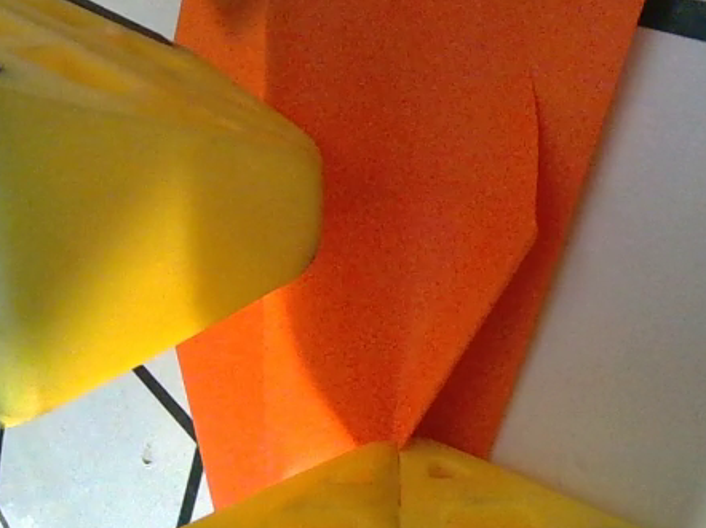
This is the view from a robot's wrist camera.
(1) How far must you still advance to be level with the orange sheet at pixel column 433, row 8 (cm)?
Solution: Projected onto the approach axis, the distance from the fingertips to the orange sheet at pixel column 433, row 8 comes to 2.2 cm.
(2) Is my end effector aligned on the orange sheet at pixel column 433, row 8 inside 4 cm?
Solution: No.
